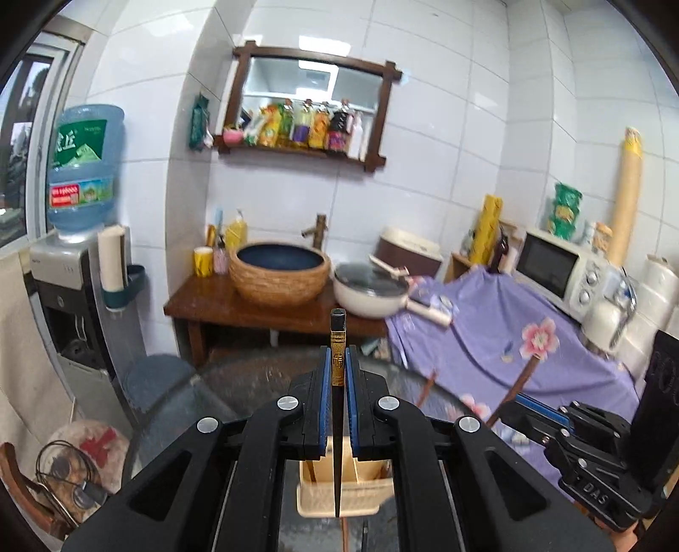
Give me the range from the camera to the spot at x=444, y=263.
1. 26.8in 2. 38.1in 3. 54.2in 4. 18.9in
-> 3.
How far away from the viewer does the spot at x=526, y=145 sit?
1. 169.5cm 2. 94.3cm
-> 2.
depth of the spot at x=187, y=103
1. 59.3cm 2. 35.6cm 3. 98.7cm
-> 1.
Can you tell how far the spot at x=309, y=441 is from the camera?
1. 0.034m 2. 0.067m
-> 2.
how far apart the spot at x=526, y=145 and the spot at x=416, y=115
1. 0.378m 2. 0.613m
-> 2.
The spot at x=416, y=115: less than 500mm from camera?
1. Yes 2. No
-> 2.
